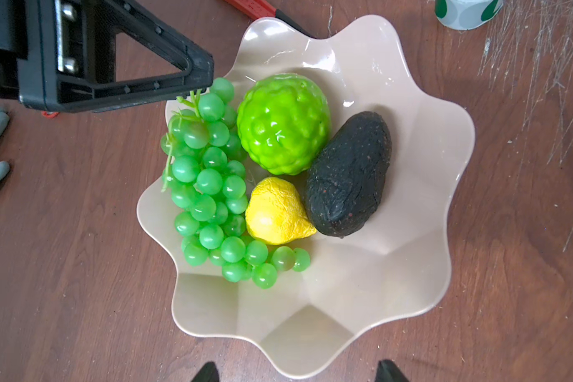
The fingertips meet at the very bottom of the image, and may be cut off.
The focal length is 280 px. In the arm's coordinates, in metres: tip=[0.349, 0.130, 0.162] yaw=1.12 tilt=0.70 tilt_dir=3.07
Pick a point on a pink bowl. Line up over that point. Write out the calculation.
Pink bowl: pixel (304, 319)
Going straight down, the gripper lands at: (342, 321)
Gap right in the picture ≈ -0.030 m
Gap up in the picture ≈ -0.001 m
Picture right, in the arm's axes = (cos(yaw), sin(yaw)) = (cos(1.12), sin(1.12)) = (0.436, 0.900)
Picture up, in the arm's axes = (-sin(yaw), cos(yaw)) = (-0.900, 0.436)
Move = gap right × picture right + gap up × picture up = -0.030 × (0.436, 0.900) + (-0.001) × (-0.900, 0.436) = (-0.012, -0.027) m
Goal = tip + move = (0.349, 0.130) + (-0.012, -0.027) = (0.337, 0.103) m
Length of the move = √((-0.012)² + (-0.027)²) = 0.030 m
Lined up already (within 0.02 m)? 0.030 ≥ 0.02, so no
